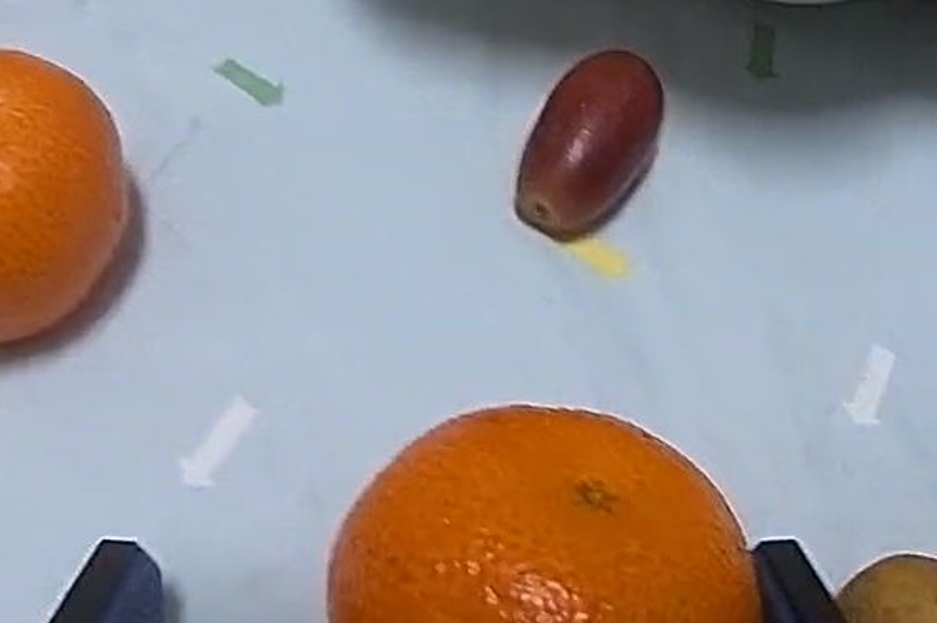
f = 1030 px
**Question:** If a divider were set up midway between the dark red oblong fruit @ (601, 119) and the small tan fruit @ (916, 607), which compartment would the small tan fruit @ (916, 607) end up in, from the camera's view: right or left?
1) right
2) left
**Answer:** 1)

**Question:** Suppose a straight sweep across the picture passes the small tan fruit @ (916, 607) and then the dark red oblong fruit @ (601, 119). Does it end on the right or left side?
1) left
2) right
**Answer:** 1)

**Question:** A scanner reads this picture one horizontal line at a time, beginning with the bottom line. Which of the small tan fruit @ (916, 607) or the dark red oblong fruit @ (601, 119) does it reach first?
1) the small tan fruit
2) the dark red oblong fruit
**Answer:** 1)

